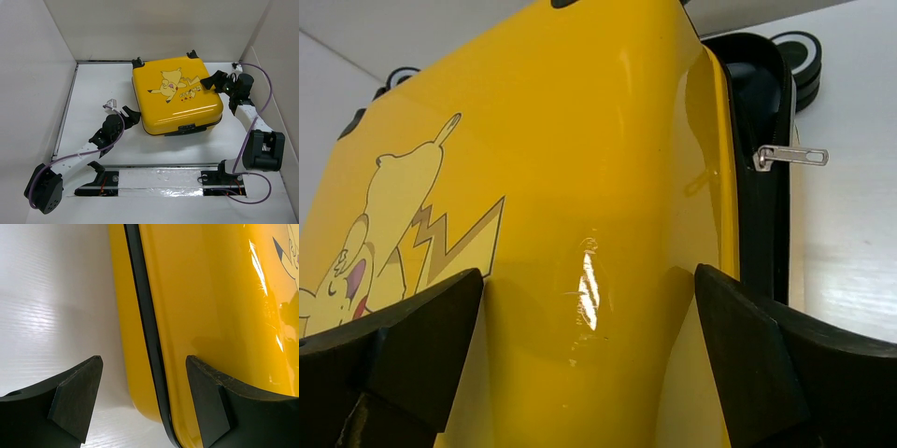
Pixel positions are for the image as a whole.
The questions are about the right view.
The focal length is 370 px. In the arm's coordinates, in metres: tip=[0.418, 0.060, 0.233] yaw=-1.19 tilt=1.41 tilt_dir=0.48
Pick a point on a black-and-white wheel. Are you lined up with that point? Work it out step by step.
Black-and-white wheel: pixel (799, 51)
Where the gripper would land if it went straight down: (586, 274)
Offset right in the image ≈ 0.117 m
Offset up in the image ≈ 0.241 m
Image right, in the arm's axes = (cos(yaw), sin(yaw)) = (cos(-1.19), sin(-1.19)) = (0.372, -0.928)
Image up, in the arm's axes = (-sin(yaw), cos(yaw)) = (0.928, 0.372)
Move = offset right * image right + offset up * image up = 0.117 * (0.372, -0.928) + 0.241 * (0.928, 0.372) = (0.267, -0.019) m
New position = tip + move = (0.418, 0.060) + (0.267, -0.019) = (0.685, 0.041) m
Distance to move = sqrt(0.267^2 + (-0.019)^2) = 0.268 m
Lined up (within 0.02 m)? 0.268 >= 0.02, so no
